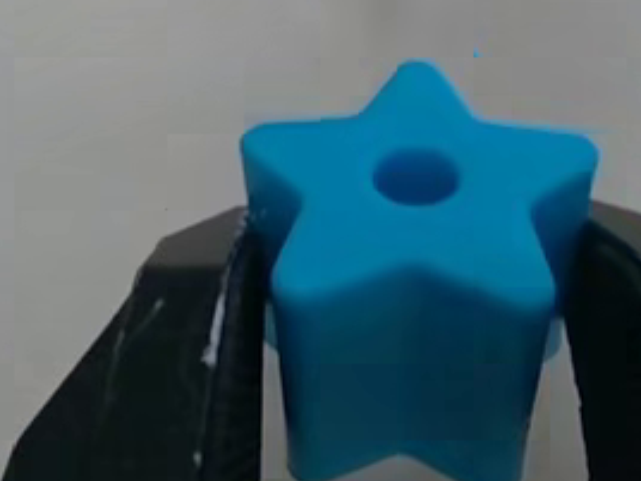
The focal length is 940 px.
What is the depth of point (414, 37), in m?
0.141
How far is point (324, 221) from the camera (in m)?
0.084
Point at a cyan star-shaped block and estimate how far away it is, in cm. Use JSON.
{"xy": [417, 283], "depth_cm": 7.8}
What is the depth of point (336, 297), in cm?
7.9
